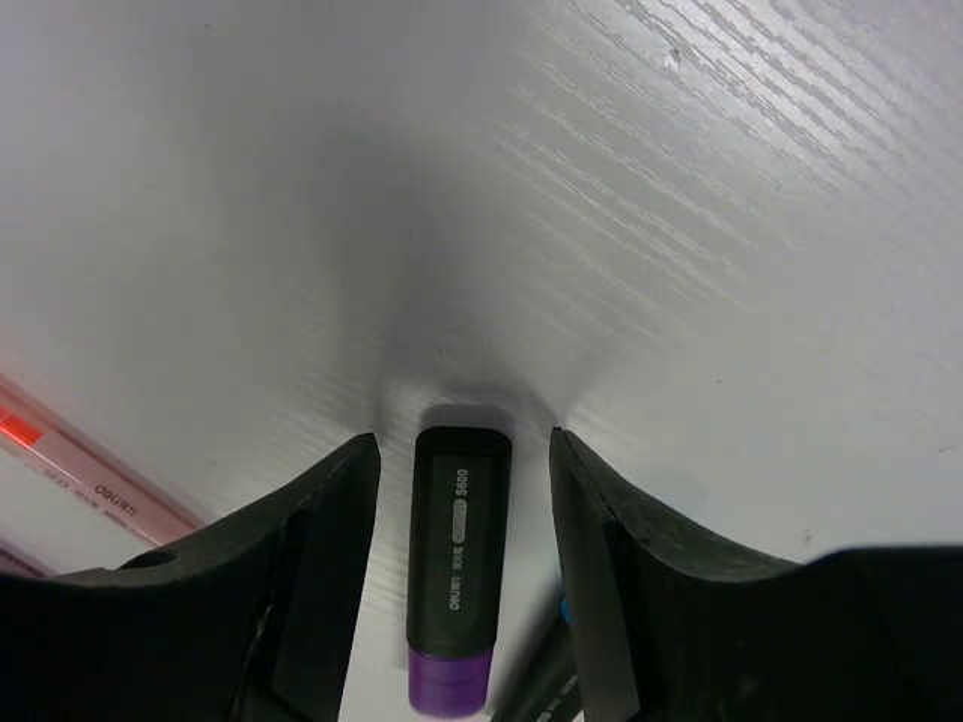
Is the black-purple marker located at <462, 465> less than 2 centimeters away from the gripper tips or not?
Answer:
yes
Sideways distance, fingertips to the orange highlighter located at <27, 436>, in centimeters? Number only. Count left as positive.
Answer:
10.8
